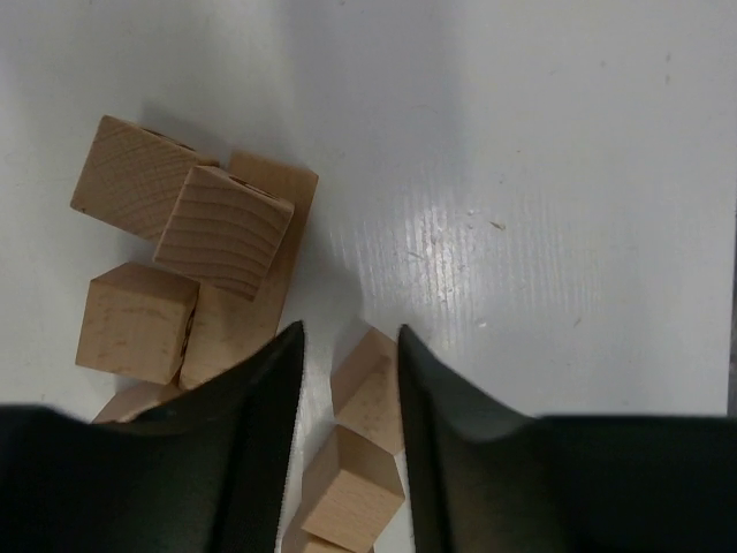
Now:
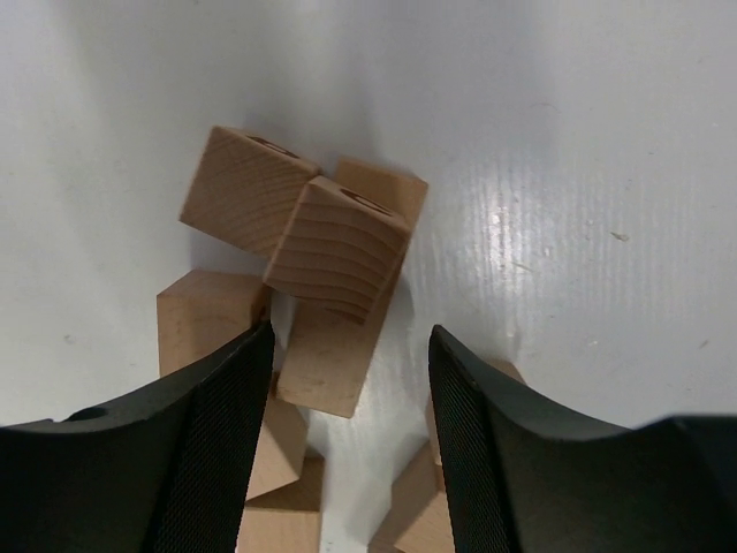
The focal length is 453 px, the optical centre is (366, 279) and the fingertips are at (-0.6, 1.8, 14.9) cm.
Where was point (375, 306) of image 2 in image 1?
[264, 284]
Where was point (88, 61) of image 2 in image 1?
out of view
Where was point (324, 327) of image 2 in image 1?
[224, 312]
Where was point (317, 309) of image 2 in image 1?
[209, 288]
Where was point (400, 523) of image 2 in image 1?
[307, 506]
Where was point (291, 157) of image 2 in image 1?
[186, 149]
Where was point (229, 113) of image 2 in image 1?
[134, 112]
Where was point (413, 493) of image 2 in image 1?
[320, 476]
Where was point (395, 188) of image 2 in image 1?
[287, 179]
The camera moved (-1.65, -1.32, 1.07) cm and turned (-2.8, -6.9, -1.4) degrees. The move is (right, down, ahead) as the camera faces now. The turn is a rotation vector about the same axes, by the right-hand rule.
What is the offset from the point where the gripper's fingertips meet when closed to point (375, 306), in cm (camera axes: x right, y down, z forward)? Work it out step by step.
In image 1: (264, 284)
Lens distortion: small
Without the rotation = (264, 284) rotated by (2.8, 6.9, 1.4) degrees = (320, 260)
Shift in x = 320 − 375 = -55 px
Pixels from centre = 320 − 366 = -46 px
Depth = (focal length × move right − pixels from centre × move ahead) ÷ shift = (453 × (-1.65) − (-46) × 1.07) ÷ (-55) = (-747.45 − (-49.22)) ÷ (-55) = -698.23 ÷ (-55) = 12.7 cm
Right of the camera = (x − centre x) × depth ÷ focal length = (375 − 366) × 12.7 ÷ 453 = 0.3 cm
Down from the camera = (y − centre y) × depth ÷ focal length = (306 − 279) × 12.7 ÷ 453 = 0.8 cm
From the fingertips = (right, down, depth) − fingertips = (0.3, 0.8, 12.7) − (-0.6, 1.8, 14.9) = (0.9, -1.0, -2.2) cm
Would closing now pinch that exact spot? no
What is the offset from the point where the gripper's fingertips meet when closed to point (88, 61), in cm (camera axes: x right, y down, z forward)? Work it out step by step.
In image 1: out of view, so can't triangulate
Depth by eye ≈ 14.5 cm
Right of the camera ≈ -9.1 cm
Down from the camera ≈ -7.1 cm
From the fingertips = (right, down, depth) − fingertips = (-9.1, -7.1, 14.5) − (-0.6, 1.8, 14.9) = (-8.5, -8.9, -0.4) cm
Would closing now pinch that exact spot? no
